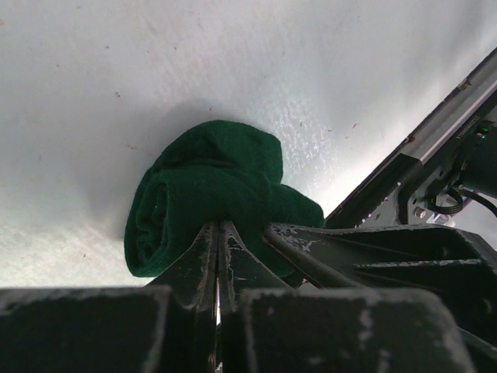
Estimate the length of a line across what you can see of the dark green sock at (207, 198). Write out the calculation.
Real size ≈ 8.2 cm
Endpoints: (133, 198), (309, 199)
Size in pixels = √((309 - 133)² + (199 - 198)²) = 176 px
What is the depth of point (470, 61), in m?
0.278
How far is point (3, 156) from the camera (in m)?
0.113
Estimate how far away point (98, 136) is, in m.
0.128
